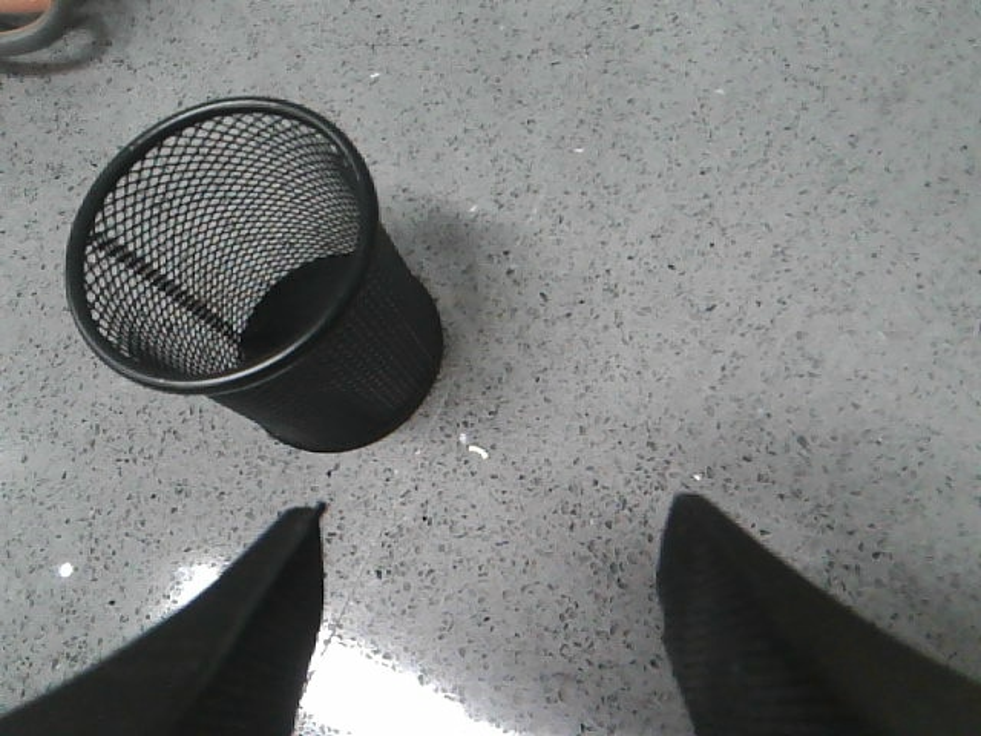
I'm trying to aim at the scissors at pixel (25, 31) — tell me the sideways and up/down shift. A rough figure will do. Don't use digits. Left by nine inches, up by three inches
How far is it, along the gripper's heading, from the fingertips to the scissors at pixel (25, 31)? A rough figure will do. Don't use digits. Eleven inches
